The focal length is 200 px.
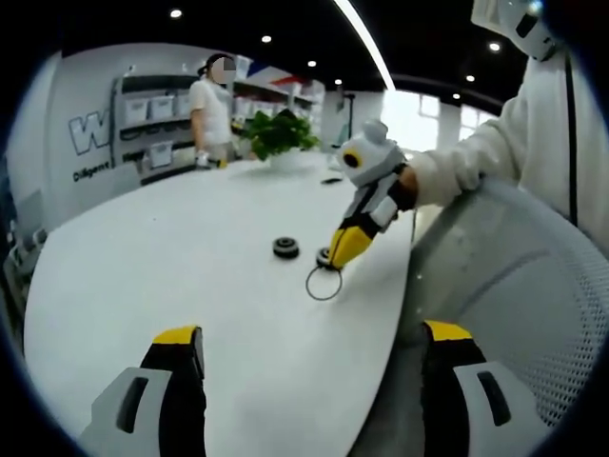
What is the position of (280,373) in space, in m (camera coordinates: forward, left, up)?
(0.155, 0.027, -0.127)

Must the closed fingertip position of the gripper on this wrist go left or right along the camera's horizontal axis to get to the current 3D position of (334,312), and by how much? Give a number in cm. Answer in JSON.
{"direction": "right", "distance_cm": 2.6}

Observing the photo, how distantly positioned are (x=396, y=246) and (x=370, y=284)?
137 mm

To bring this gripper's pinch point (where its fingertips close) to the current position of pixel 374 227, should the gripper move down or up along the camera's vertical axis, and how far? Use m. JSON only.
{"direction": "up", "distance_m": 0.068}

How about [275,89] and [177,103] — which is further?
[275,89]

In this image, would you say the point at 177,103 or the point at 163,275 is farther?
the point at 177,103

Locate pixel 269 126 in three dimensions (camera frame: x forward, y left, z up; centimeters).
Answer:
(80.4, 17.6, 48.7)

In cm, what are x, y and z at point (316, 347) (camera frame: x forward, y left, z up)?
(18.4, -0.7, -11.3)

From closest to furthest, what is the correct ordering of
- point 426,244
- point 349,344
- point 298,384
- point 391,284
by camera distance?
1. point 298,384
2. point 349,344
3. point 391,284
4. point 426,244

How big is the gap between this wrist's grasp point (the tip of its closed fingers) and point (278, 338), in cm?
9.6

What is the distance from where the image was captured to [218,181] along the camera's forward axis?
78.7cm

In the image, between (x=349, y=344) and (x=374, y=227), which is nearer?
(x=349, y=344)

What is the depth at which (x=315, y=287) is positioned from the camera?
266mm

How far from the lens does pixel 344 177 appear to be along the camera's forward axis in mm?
923

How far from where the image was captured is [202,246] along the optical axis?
337 mm

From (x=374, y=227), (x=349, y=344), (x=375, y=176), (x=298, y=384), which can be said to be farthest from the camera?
(x=375, y=176)

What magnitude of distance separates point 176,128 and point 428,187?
297.4cm

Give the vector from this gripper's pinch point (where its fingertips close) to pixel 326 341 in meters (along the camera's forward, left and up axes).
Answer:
(0.076, -0.015, -0.051)

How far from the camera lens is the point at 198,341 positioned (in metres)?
0.087

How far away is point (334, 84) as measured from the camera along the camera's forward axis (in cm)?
441.4

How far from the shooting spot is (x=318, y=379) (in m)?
0.152

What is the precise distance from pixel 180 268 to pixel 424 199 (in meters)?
0.393

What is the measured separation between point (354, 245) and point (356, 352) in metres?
0.114

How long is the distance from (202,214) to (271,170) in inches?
24.04

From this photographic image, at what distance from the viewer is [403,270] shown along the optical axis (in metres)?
0.303

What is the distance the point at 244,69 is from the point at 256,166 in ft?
7.539

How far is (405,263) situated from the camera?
0.322 meters
